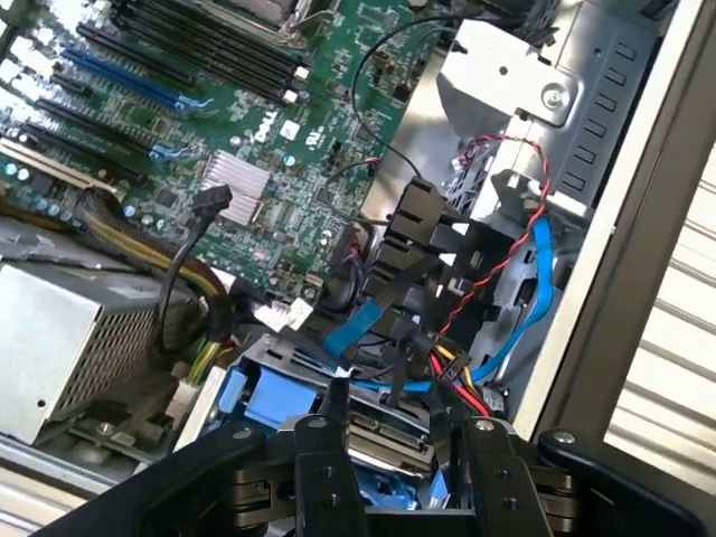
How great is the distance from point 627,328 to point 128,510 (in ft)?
0.687

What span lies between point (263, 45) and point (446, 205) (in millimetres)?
199

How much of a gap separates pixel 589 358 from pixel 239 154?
275mm

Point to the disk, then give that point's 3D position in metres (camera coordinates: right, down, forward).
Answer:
(386, 436), at (0.014, 0.078, 0.209)

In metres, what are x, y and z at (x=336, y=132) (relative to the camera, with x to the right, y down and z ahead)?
(-0.017, -0.112, 0.350)

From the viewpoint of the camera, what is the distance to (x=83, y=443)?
0.651 ft

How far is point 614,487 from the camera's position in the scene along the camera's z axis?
8.9cm

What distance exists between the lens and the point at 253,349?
0.222 metres

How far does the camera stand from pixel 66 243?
0.927 feet

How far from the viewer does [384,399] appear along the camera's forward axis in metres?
0.240

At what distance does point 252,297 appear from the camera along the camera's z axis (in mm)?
286

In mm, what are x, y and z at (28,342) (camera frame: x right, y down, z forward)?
(-136, 29, 180)

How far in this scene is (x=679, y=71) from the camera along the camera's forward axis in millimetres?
213

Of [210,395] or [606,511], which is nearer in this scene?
[606,511]

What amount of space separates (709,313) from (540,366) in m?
0.308

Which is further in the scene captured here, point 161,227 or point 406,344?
point 161,227

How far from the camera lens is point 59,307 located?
18.2 centimetres

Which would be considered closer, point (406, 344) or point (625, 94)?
point (406, 344)
